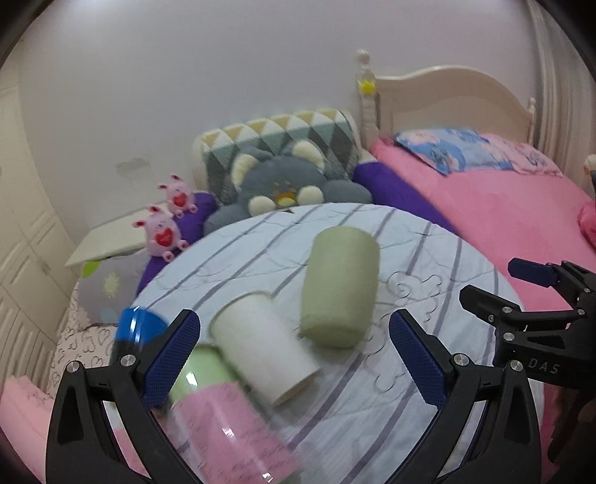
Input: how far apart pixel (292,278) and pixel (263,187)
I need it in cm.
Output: 60.0 cm
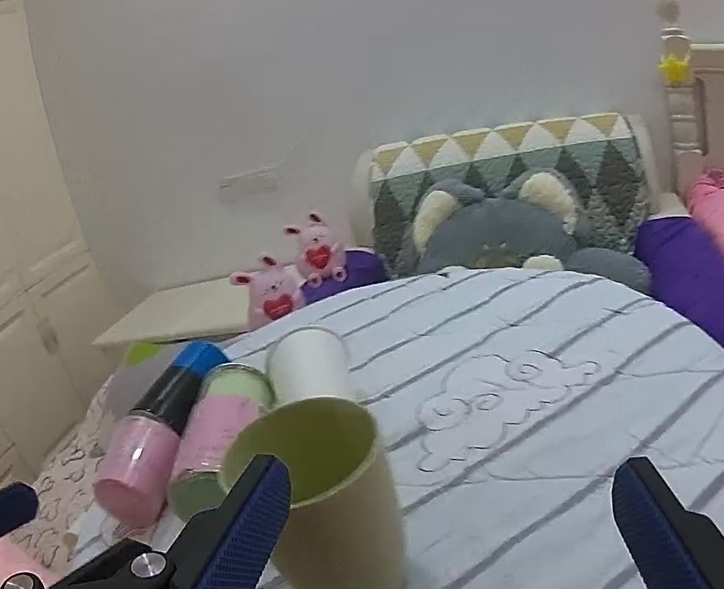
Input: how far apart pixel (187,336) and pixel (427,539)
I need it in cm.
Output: 130.2 cm
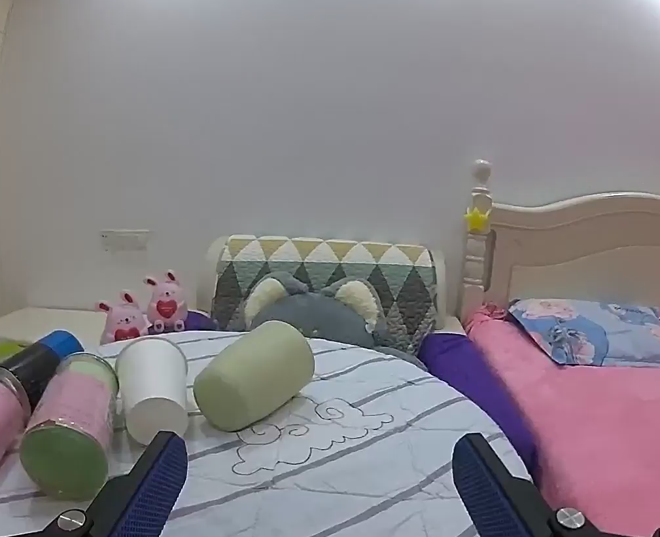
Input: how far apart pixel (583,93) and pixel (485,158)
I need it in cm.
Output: 50.0 cm
